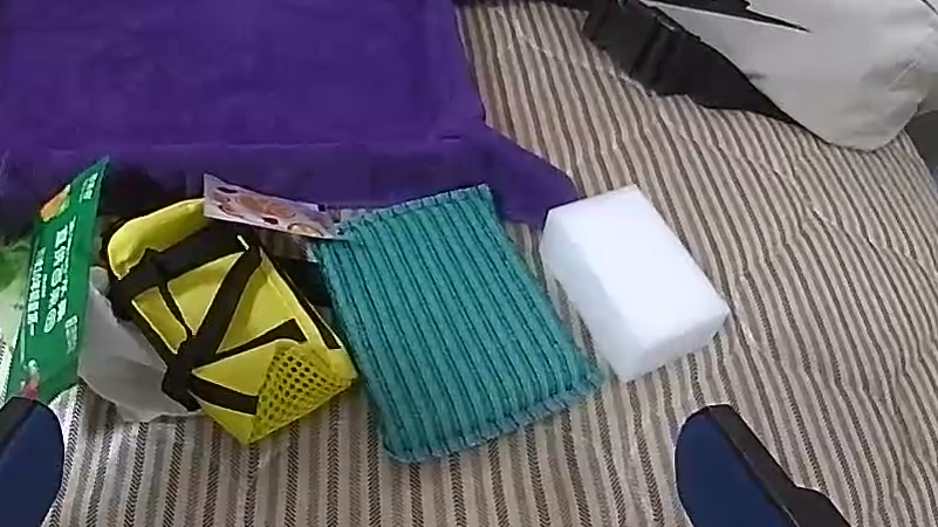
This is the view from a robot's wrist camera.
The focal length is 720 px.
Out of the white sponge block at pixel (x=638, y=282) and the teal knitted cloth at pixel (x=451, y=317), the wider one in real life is the teal knitted cloth.
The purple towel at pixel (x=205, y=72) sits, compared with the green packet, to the right in the photo.
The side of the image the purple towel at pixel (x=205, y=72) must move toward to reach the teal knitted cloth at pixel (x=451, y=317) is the right.
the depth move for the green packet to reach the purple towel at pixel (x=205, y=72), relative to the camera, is farther
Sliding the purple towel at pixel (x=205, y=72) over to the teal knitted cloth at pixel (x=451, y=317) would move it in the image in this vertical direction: down.
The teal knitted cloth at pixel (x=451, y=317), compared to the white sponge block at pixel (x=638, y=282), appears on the left side in the image.
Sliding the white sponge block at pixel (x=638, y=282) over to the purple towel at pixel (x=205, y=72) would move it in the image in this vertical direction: up.
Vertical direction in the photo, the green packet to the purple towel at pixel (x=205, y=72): up.
